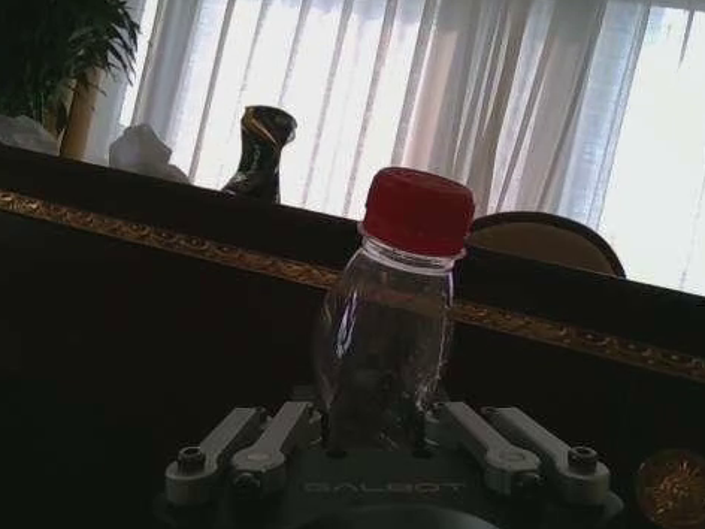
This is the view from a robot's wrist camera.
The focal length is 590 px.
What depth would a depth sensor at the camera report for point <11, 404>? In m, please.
0.39 m
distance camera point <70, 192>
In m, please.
0.37 m
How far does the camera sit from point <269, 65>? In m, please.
2.74 m
